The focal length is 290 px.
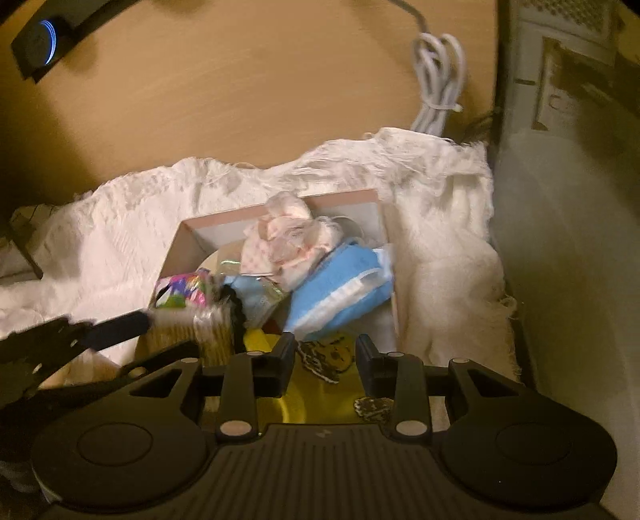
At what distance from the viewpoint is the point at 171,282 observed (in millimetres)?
203

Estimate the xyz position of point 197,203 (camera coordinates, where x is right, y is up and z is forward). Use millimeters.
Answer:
(-132, 75, 291)

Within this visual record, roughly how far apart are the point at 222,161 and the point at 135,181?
114mm

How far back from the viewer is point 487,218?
0.215 m

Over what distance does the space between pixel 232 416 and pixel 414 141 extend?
24.6 cm

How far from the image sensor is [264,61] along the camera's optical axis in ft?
0.674

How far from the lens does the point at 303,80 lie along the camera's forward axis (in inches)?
8.66

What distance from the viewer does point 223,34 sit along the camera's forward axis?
0.593 feet

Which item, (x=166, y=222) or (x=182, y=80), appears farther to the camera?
(x=166, y=222)

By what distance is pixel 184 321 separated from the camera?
0.589ft

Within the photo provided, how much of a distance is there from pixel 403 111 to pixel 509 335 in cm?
21.1

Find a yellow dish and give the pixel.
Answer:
[296,400]

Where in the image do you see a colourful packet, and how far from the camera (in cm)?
(184, 289), 19.2 cm

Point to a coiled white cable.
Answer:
(440, 80)

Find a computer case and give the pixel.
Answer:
[567, 119]

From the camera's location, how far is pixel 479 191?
215 mm

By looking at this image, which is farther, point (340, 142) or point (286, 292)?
point (340, 142)

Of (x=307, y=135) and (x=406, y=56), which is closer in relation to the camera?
(x=406, y=56)

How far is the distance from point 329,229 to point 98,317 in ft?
1.046

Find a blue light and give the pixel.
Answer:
(53, 43)

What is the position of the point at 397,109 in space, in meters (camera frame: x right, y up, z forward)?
(0.071, 0.151, 0.236)

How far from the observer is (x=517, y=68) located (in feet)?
0.539

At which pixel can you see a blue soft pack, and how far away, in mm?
(340, 288), 168 mm
